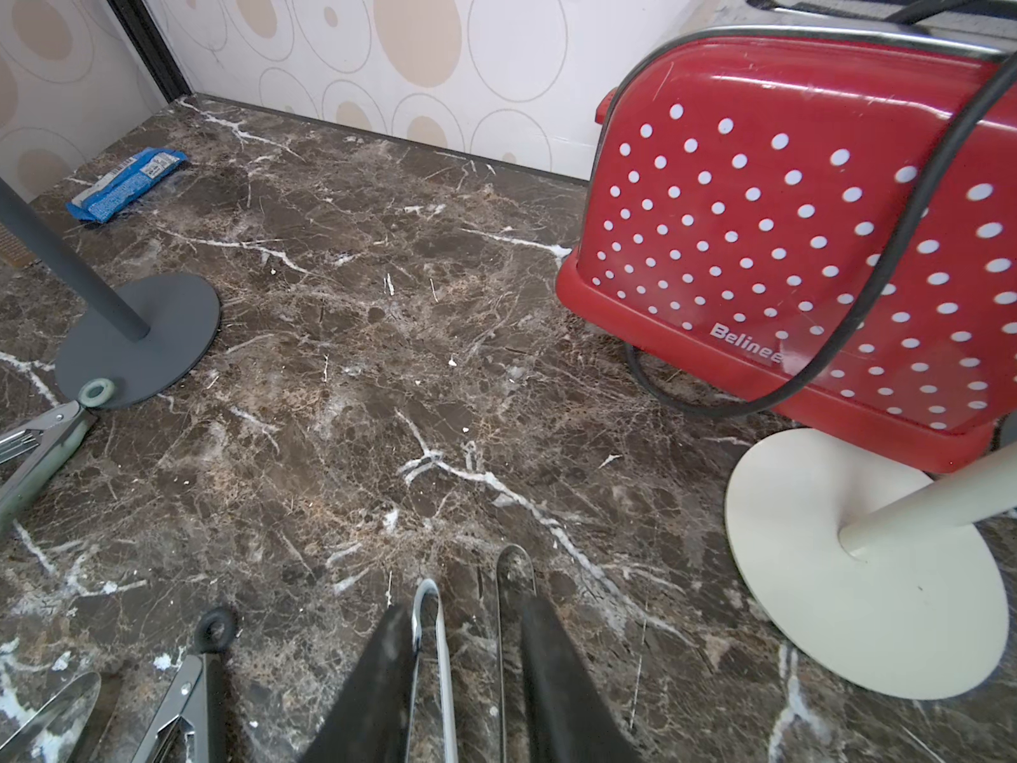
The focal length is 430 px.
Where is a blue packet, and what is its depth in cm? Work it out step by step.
Position in the image: (110, 194)
Opposite edges: (77, 218), (169, 150)
Size in pixels = √((169 - 77)² + (218 - 150)²) = 114 px
True size ≈ 12.4 cm
Depth = focal length × true size / size in pixels = 430 × 12.4 / 114 = 46.8 cm
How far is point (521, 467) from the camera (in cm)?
29.3
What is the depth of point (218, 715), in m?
0.23
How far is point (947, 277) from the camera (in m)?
0.19
